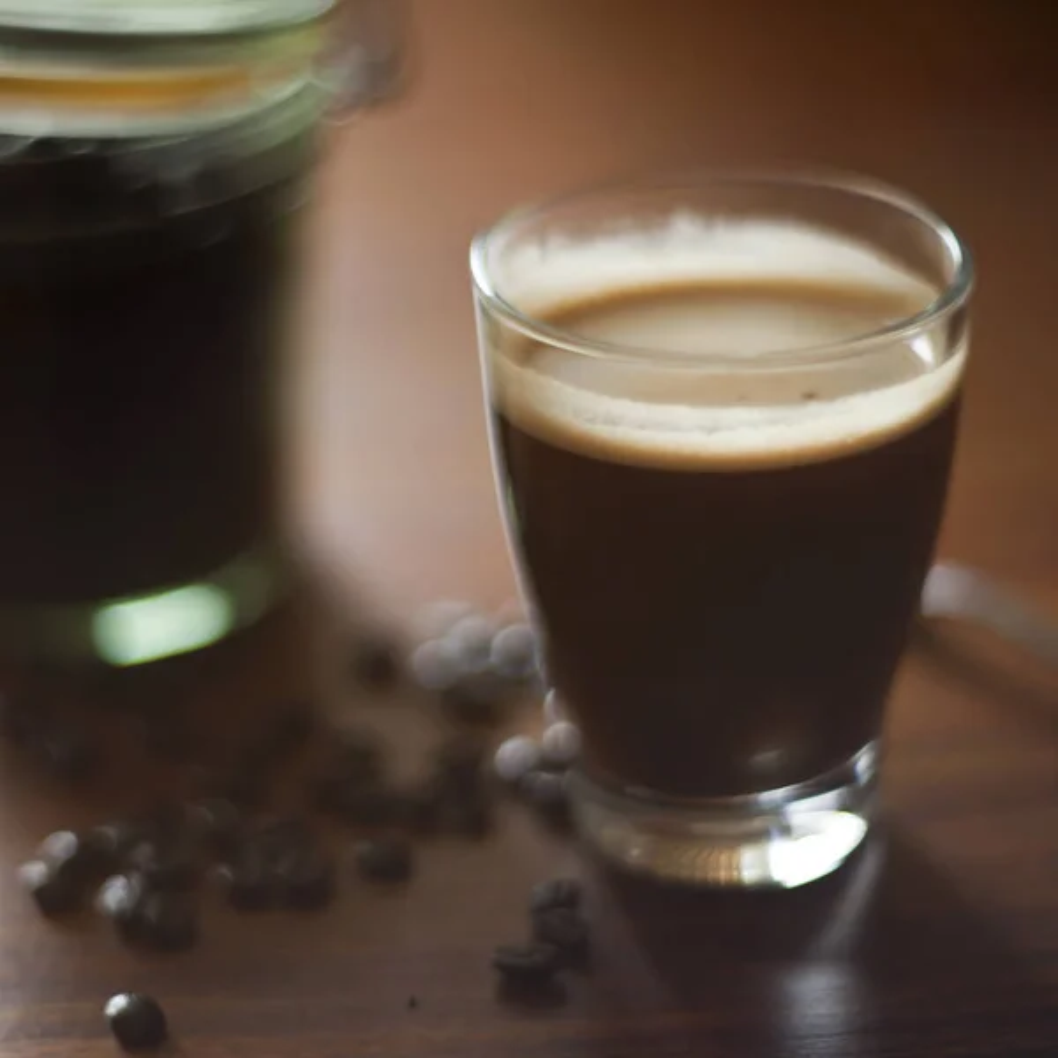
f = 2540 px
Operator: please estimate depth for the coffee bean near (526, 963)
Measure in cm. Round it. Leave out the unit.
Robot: 34
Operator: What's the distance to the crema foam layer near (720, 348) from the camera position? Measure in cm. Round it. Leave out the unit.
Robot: 37
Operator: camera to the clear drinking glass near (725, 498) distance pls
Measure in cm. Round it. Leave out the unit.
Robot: 34
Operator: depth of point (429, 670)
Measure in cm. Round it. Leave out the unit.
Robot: 40
